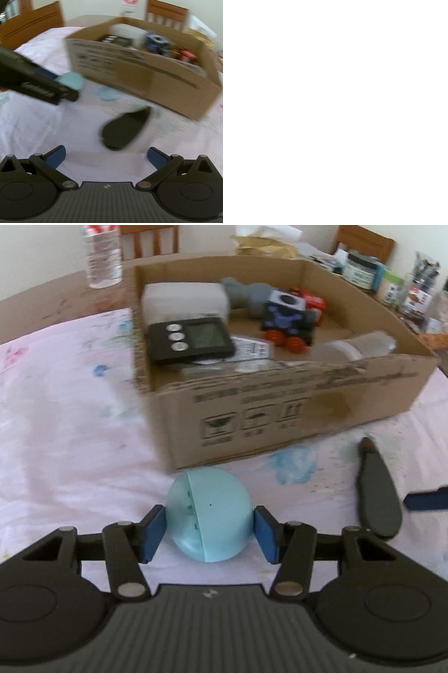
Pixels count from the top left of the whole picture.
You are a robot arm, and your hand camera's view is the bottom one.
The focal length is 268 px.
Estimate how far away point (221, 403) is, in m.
0.134
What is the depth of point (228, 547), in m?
0.131
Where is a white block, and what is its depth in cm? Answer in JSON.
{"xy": [184, 298], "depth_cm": 22.4}
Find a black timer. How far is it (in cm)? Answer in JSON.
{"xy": [190, 340], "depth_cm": 20.6}
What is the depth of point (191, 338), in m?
0.207
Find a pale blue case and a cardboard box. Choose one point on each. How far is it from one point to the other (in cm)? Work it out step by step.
Pale blue case: pixel (210, 514), depth ≈ 13.5 cm
Cardboard box: pixel (285, 419), depth ≈ 16.4 cm
Difference in the image plane ≈ 7.1 cm
Depth difference = 16.4 - 13.5 = 2.9 cm
Straight-line distance = sqrt(difference in the image plane^2 + depth difference^2) = sqrt(7.1^2 + 2.9^2) = 7.7 cm
